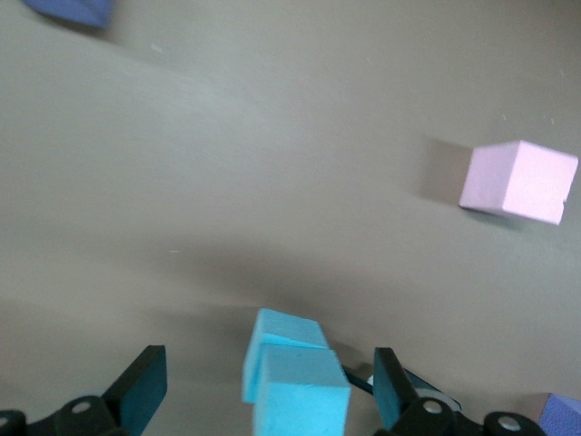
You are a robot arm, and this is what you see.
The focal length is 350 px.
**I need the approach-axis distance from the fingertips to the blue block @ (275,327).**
14.4 cm ahead.

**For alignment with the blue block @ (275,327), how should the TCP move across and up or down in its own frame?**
It's 0.6 cm to the left and 4.4 cm down in the gripper's frame.

